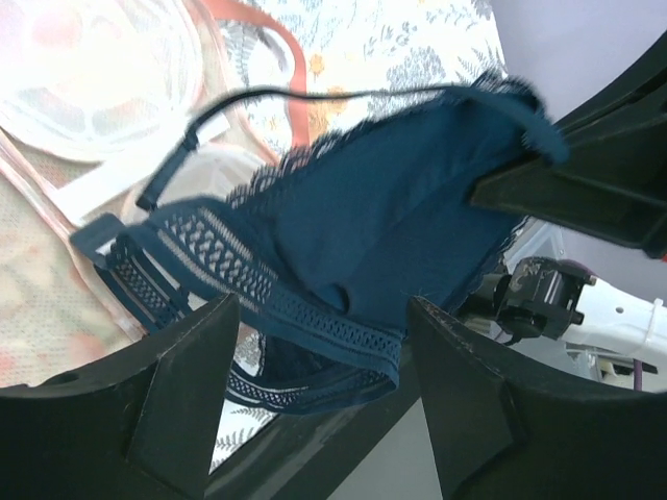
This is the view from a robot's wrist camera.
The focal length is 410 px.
In this image, the depth of the point at (570,180) is roughly 0.181 m.
The straight-line distance between the point at (307,204) and the point at (609,222) is 0.143 m.
The distance from the point at (579,243) to the point at (619,88) is 0.626 m.
In this photo, of the point at (579,243) and the point at (446,365), the more distant one is the point at (579,243).
The 3D distance between the point at (544,165) and the point at (446,365) comes to 0.121 m.
Between the point at (609,222) and the point at (307,204), the nearer to the camera turns out to be the point at (307,204).
